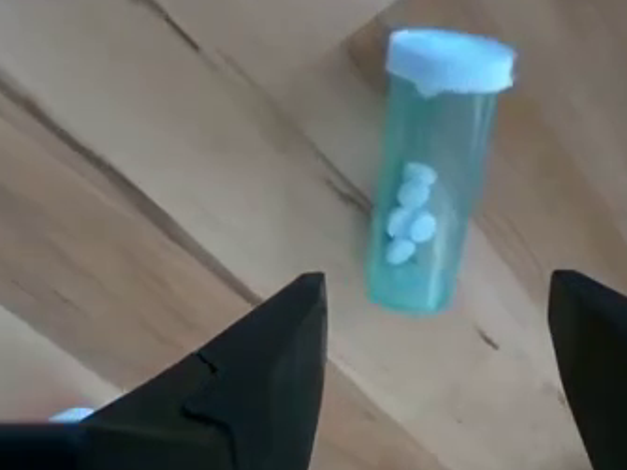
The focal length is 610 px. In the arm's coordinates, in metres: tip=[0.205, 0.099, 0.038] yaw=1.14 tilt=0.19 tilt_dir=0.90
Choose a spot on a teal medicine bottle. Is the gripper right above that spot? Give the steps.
Teal medicine bottle: pixel (431, 182)
Going straight down, the gripper lands at: (399, 198)
Gap right in the picture ≈ 0.008 m
Gap up in the picture ≈ 0.005 m
Picture right, in the arm's axes = (cos(yaw), sin(yaw)) = (cos(1.14), sin(1.14)) = (0.418, 0.909)
Picture up, in the arm's axes = (-sin(yaw), cos(yaw)) = (-0.909, 0.418)
Move = gap right · picture right + gap up · picture up = 0.008 · (0.418, 0.909) + 0.005 · (-0.909, 0.418) = (-0.001, 0.009) m
New position = tip + move = (0.205, 0.099) + (-0.001, 0.009) = (0.204, 0.108) m
Distance to move = √((-0.001)² + 0.009²) = 0.009 m
Lined up (within 0.02 m)? 0.009 < 0.02, so yes
